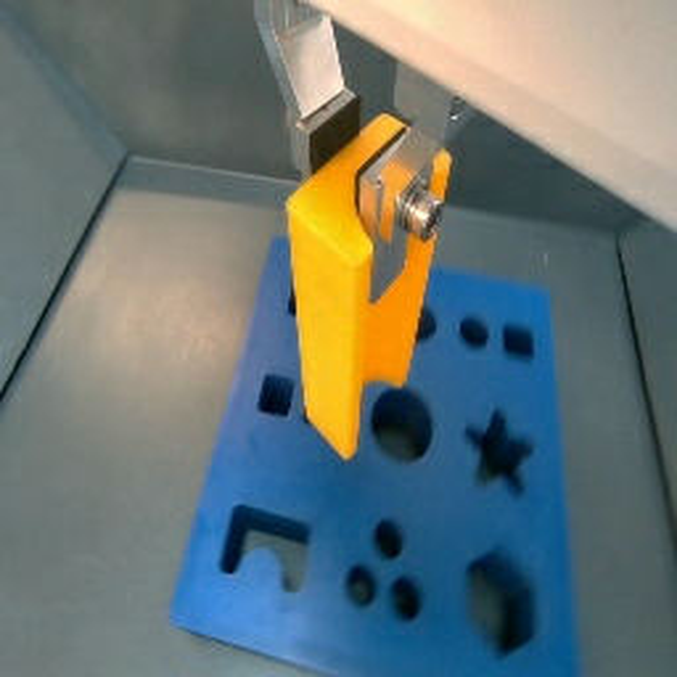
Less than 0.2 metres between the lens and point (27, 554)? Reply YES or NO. NO
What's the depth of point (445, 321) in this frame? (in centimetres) roughly 31.6 centimetres
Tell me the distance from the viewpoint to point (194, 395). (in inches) roughly 13.6 inches
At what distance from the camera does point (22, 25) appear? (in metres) roughly 0.407 metres
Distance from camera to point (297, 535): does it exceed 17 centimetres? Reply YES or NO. YES
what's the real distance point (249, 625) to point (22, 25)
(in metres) roughly 0.474 metres
